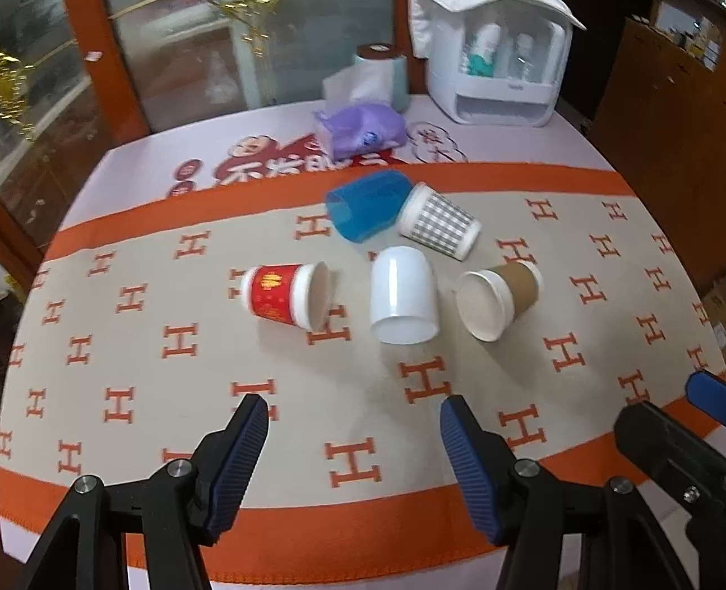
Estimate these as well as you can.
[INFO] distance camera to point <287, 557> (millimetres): 245
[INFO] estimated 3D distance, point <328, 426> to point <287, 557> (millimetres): 139
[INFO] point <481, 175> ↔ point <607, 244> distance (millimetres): 241
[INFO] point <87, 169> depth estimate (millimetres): 762
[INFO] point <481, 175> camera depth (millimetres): 530
